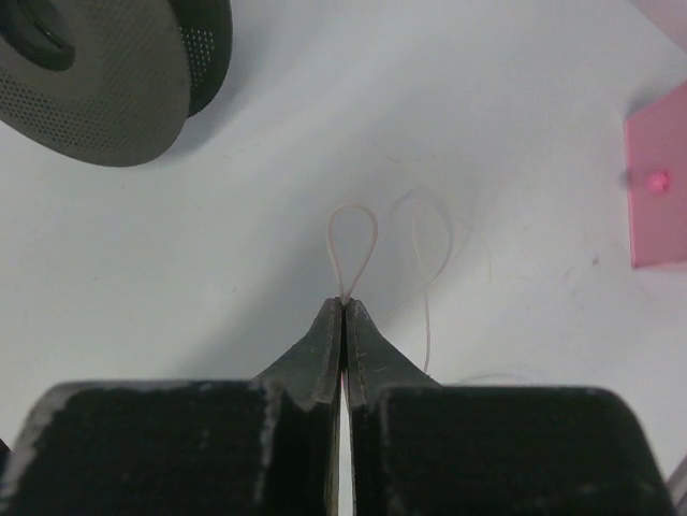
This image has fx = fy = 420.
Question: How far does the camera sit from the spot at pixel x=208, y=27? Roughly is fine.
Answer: 26 cm.

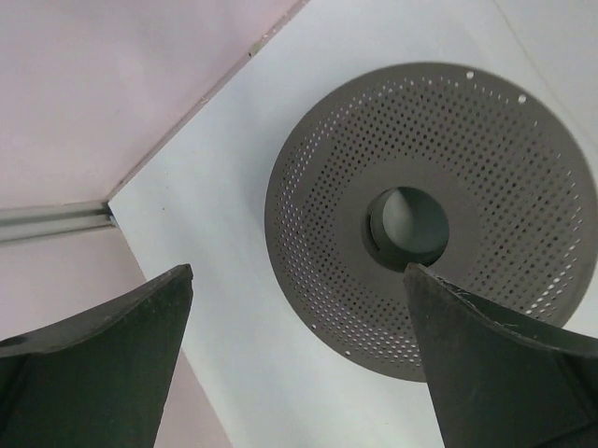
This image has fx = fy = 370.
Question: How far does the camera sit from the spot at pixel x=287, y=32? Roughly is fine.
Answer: 31 cm.

